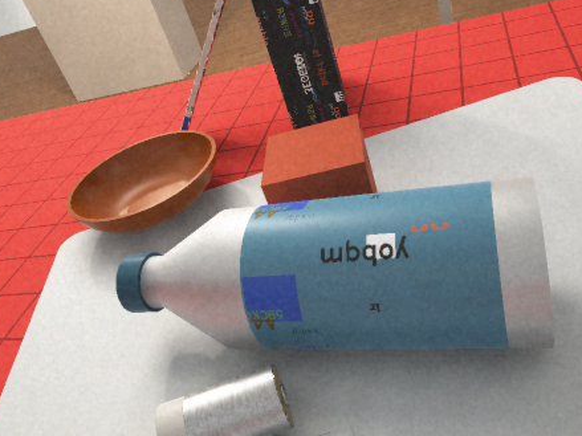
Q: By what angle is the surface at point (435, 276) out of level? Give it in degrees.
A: 54
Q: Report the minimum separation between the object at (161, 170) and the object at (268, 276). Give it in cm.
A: 6.3
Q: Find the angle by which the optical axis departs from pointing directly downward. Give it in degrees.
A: 56
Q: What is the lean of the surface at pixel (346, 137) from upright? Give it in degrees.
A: 90
